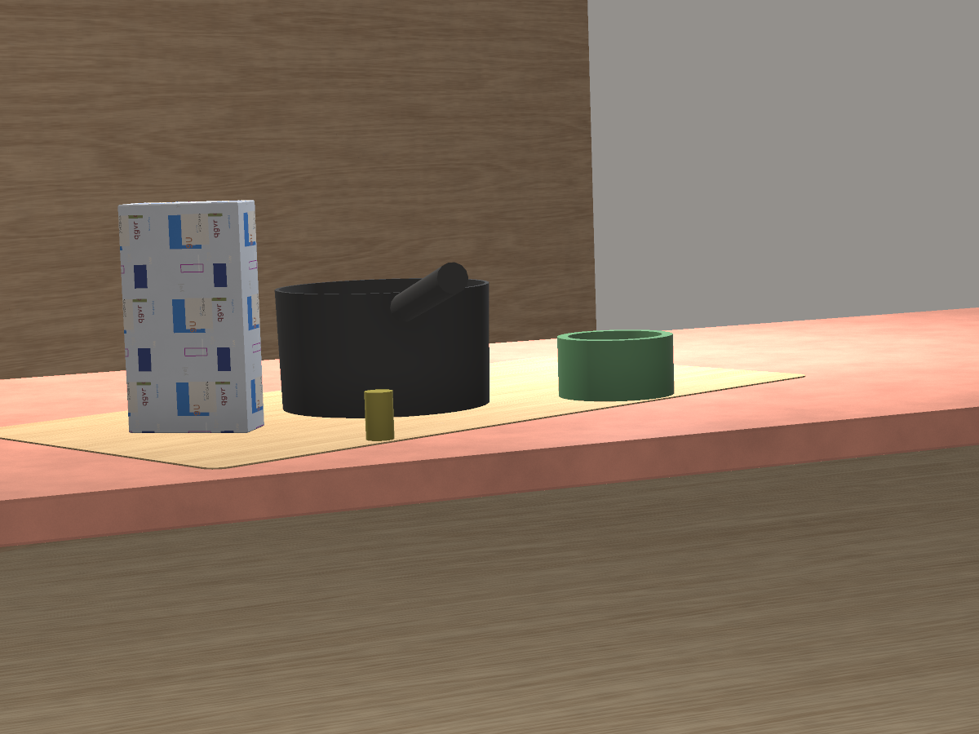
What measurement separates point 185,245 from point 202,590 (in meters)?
3.228

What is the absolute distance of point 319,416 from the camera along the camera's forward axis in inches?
66.10

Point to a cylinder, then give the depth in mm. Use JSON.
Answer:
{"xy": [379, 415], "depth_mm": 1534}

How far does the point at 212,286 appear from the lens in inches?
62.75

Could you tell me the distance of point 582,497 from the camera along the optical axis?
5798 millimetres

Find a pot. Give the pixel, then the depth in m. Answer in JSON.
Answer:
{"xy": [385, 344], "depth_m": 1.656}

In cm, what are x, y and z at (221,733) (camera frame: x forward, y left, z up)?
(358.6, 43.9, -60.1)

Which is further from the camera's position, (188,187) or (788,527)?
(188,187)

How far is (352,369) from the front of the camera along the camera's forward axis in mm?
1661

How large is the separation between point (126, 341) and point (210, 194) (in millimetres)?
4190

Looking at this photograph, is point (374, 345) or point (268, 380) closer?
point (374, 345)

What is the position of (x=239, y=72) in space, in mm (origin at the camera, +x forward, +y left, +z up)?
(5819, 665, 784)

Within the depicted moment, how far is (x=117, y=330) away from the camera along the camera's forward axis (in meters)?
5.524

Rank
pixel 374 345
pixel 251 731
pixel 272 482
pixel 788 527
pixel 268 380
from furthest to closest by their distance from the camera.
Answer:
pixel 788 527, pixel 251 731, pixel 268 380, pixel 374 345, pixel 272 482

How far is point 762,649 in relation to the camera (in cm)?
404.3

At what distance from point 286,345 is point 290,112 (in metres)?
4.346

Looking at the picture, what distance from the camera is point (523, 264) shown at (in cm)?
680.7

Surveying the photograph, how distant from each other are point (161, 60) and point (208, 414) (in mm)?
4127

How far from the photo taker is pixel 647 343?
1.719 metres
